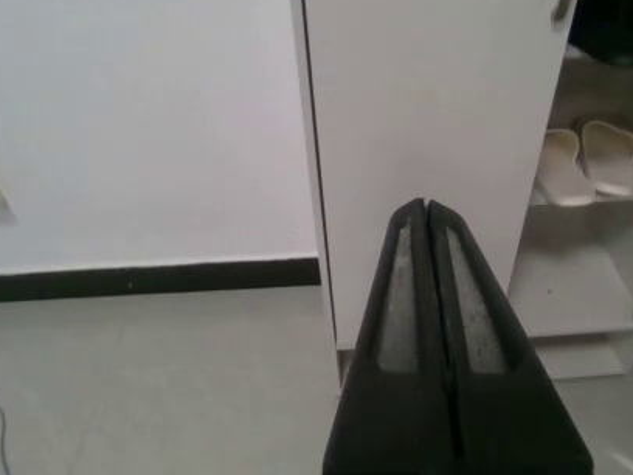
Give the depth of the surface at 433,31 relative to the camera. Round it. roughly 0.51 metres
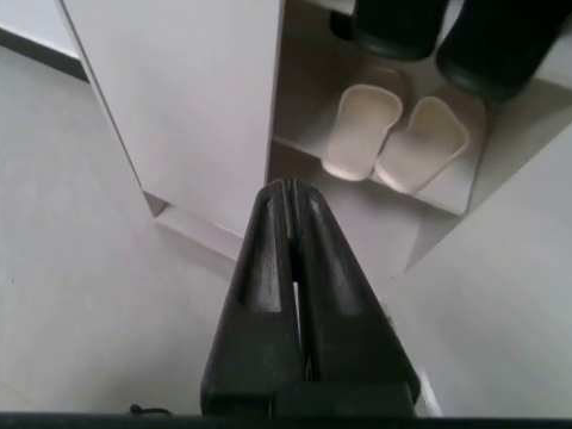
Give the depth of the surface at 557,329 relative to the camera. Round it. roughly 0.41 metres
